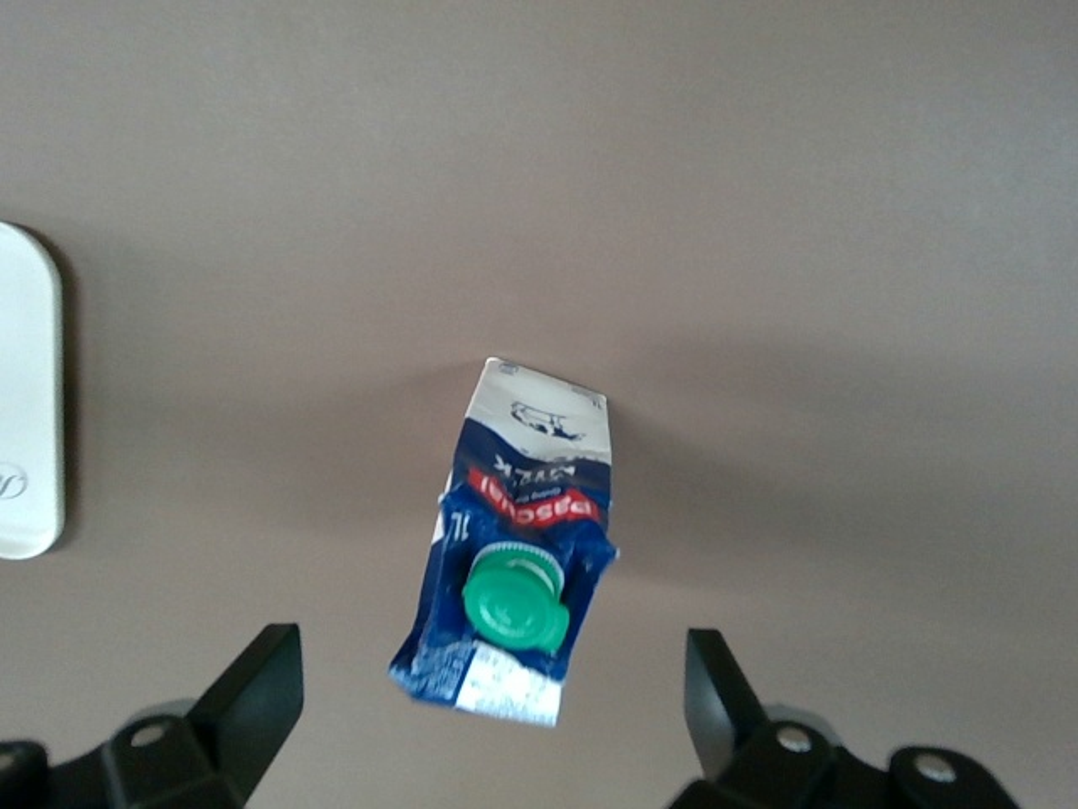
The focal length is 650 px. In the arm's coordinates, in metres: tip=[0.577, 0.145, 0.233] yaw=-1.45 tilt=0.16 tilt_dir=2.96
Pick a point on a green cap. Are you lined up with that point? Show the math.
Green cap: at (514, 585)
Spot straight below the gripper: (515, 551)
Gap right in the picture: about 0.000 m
Gap up in the picture: about -0.006 m
Picture right, in the arm's axes = (cos(yaw), sin(yaw)) = (cos(-1.45), sin(-1.45)) = (0.121, -0.993)
Picture up, in the arm's axes = (-sin(yaw), cos(yaw)) = (0.993, 0.121)
Move = gap right * picture right + gap up * picture up = 0.000 * (0.121, -0.993) + (-0.006) * (0.993, 0.121) = (-0.006, -0.001) m
Goal = tip + move = (0.577, 0.145) + (-0.006, -0.001) = (0.571, 0.144) m
Length of the move = sqrt((-0.006)^2 + (-0.001)^2) = 0.006 m
Lined up (within 0.02 m)? 0.006 < 0.02, so yes
